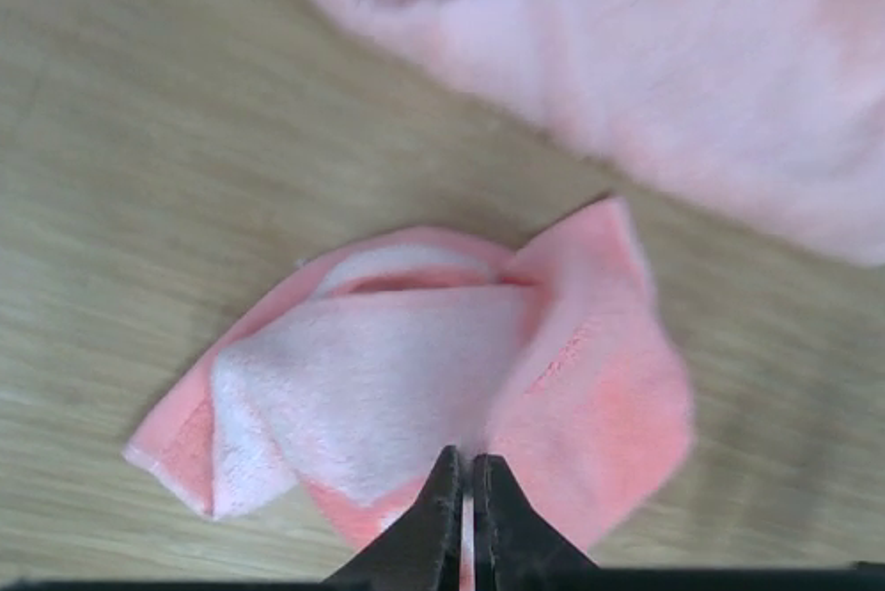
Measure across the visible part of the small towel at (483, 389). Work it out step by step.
True size ≈ 24.2 cm
Opposite edges: (129, 442), (680, 361)
Apparent size = √((680 − 129)² + (442 − 361)²) = 557 px
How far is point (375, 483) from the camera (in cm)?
26.9
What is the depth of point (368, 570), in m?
0.085
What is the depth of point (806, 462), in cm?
38.7
